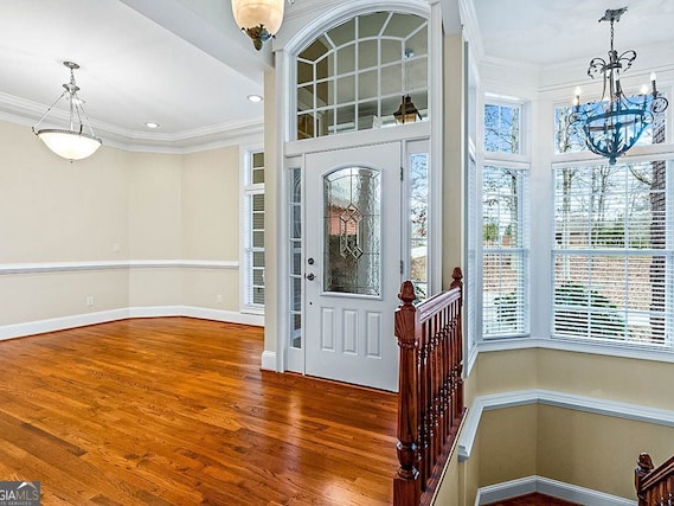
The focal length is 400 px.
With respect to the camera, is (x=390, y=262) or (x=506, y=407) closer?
(x=390, y=262)

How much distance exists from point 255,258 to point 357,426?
12.2 ft

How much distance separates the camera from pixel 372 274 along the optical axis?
3272 millimetres

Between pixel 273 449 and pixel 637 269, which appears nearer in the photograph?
pixel 273 449

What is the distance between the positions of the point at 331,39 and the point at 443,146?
148cm

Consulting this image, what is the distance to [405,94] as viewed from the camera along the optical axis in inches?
125

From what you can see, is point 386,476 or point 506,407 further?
point 506,407

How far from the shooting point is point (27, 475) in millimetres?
2033

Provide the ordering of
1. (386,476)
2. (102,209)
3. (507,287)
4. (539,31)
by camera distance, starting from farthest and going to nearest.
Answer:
(102,209) → (507,287) → (539,31) → (386,476)

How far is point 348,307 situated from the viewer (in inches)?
133

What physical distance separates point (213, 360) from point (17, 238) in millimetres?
3170

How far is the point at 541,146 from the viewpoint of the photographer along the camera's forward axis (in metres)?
3.89

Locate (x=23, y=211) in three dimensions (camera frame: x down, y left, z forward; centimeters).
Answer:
(-52, 392, 506)

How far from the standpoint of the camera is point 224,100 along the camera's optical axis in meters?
4.84

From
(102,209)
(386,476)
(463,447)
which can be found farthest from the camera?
(102,209)

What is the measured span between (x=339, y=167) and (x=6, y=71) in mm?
3576

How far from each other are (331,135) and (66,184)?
416 cm

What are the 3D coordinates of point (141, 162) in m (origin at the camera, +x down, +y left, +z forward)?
(-1.41, 3.06, 6.32)

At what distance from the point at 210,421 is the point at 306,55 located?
3112mm

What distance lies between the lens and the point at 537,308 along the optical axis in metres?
3.93

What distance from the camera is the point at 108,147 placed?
5967 mm

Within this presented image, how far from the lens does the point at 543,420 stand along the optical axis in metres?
3.88

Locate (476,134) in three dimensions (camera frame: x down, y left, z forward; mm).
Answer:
(-1088, -1286, 3637)
